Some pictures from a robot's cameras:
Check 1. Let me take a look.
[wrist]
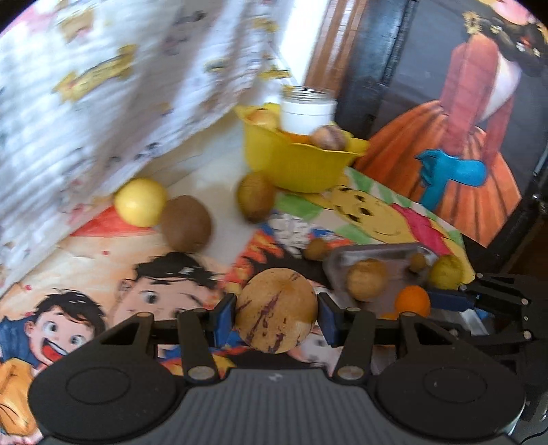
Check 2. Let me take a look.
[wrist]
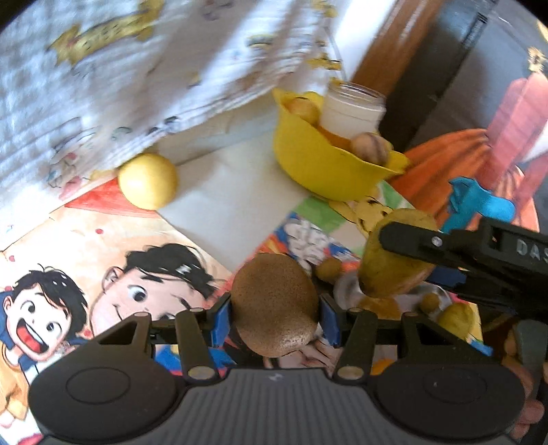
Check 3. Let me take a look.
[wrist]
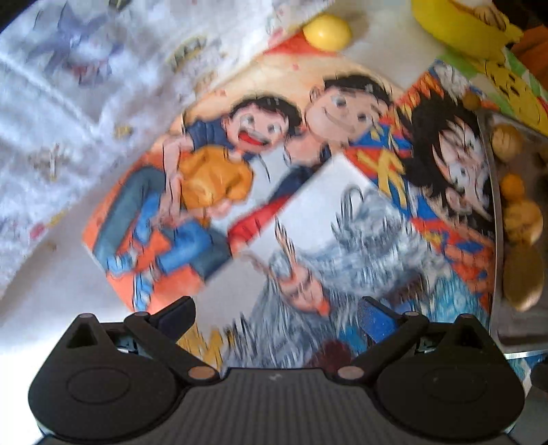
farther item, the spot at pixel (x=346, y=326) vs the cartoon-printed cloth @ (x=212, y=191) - the cartoon-printed cloth @ (x=212, y=191)
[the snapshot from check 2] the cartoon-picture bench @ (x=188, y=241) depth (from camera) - 22.5 centimeters
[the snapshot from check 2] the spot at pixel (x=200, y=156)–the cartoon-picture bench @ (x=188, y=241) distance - 14.0 centimeters
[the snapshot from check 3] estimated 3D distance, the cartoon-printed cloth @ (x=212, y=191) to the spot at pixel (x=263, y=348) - 14.3 centimeters
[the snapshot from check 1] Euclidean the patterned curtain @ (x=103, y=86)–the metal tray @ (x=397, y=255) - 37.4 centimeters
